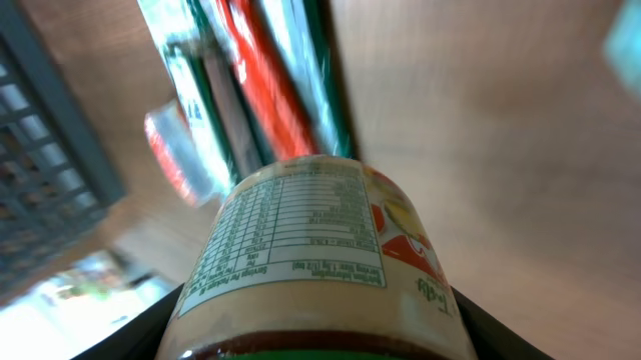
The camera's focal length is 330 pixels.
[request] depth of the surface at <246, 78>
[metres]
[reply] I'd estimate 0.167 metres.
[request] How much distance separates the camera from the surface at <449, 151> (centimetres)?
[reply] 14.7 centimetres or so.
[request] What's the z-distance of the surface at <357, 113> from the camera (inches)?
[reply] Close to 6.5 inches.
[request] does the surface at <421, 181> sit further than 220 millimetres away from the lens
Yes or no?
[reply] no
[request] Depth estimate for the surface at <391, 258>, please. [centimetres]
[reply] Somewhere near 6.8 centimetres.
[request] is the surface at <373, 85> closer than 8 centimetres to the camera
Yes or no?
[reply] no
